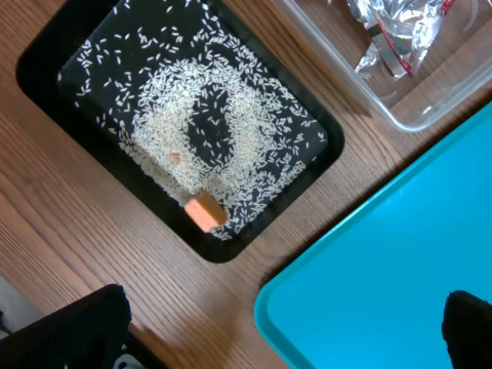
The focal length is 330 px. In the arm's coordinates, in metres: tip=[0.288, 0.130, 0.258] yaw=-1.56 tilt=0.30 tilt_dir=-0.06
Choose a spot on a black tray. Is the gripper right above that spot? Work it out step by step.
Black tray: at (73, 25)
Going straight down, the gripper lands at: (281, 178)
Gap right in the image ≈ -0.195 m
Gap up in the image ≈ 0.145 m
Image right, in the arm's axes = (cos(yaw), sin(yaw)) = (cos(-1.56), sin(-1.56)) = (0.011, -1.000)
Image up, in the arm's axes = (-sin(yaw), cos(yaw)) = (1.000, 0.011)
Move = gap right × image right + gap up × image up = -0.195 × (0.011, -1.000) + 0.145 × (1.000, 0.011) = (0.143, 0.197) m
Target = tip + move = (0.288, 0.130) + (0.143, 0.197) = (0.431, 0.327) m
Distance to move = √(0.143² + 0.197²) = 0.243 m
Lined up (within 0.02 m)? 0.243 ≥ 0.02, so no
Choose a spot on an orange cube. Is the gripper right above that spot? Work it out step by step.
Orange cube: at (205, 210)
Going straight down, the gripper lands at: (281, 178)
Gap right in the image ≈ -0.072 m
Gap up in the image ≈ -0.027 m
Image right, in the arm's axes = (cos(yaw), sin(yaw)) = (cos(-1.56), sin(-1.56)) = (0.011, -1.000)
Image up, in the arm's axes = (-sin(yaw), cos(yaw)) = (1.000, 0.011)
Move = gap right × image right + gap up × image up = -0.072 × (0.011, -1.000) + (-0.027) × (1.000, 0.011) = (-0.028, 0.072) m
Target = tip + move = (0.288, 0.130) + (-0.028, 0.072) = (0.260, 0.202) m
Distance to move = √((-0.028)² + 0.072²) = 0.077 m
Lined up (within 0.02 m)? 0.077 ≥ 0.02, so no
